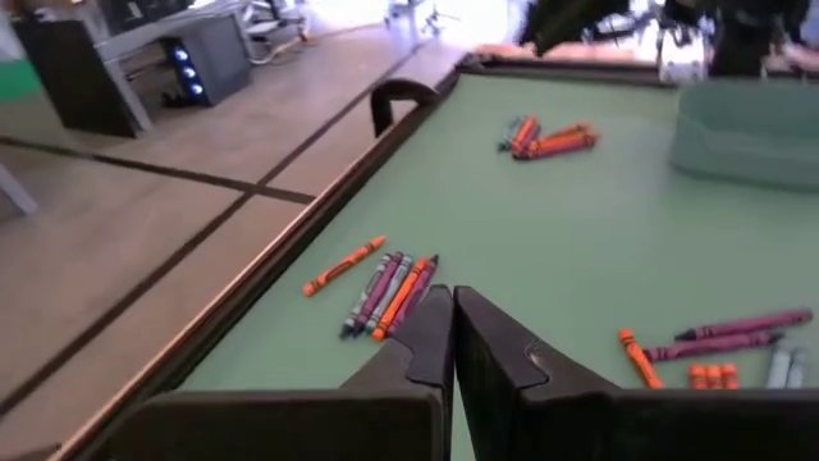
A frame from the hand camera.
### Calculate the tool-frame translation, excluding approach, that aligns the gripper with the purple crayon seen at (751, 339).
214 millimeters right, 103 millimeters down

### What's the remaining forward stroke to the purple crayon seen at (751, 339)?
136 millimeters

